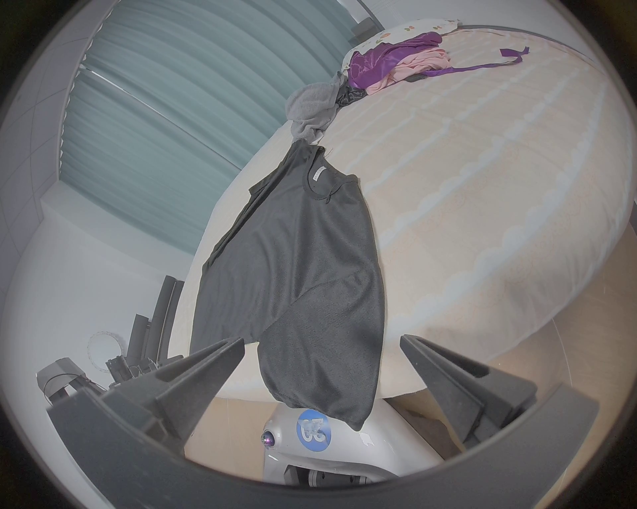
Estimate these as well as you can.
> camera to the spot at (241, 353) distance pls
8.6 cm
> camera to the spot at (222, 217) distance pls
82.4 cm
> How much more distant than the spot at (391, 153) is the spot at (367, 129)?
6.6 cm
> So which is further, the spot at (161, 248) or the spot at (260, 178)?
The spot at (161, 248)
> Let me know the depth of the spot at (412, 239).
14.4 cm
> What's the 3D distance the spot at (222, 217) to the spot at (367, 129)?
81.6 cm
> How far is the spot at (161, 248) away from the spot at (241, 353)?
284.9 cm
